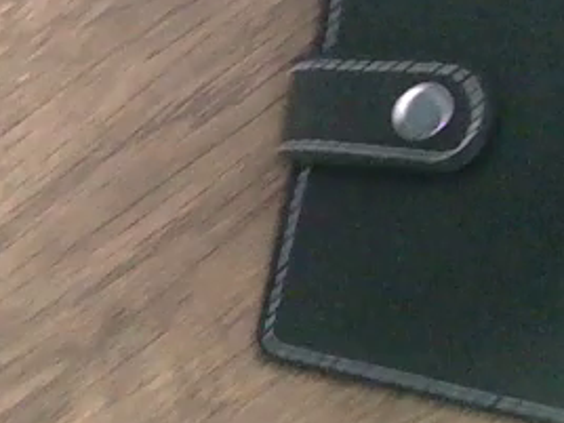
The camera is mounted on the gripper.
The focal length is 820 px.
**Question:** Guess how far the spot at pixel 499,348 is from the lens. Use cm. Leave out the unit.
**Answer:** 15.0

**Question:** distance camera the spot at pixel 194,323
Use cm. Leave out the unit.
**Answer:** 18.4

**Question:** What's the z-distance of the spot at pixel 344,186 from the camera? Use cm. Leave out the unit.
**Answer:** 16.1

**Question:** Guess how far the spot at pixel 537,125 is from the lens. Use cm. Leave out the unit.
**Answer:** 15.2

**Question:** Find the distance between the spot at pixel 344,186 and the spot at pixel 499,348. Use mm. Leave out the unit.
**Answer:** 41

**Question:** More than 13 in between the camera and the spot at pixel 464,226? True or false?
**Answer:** False.

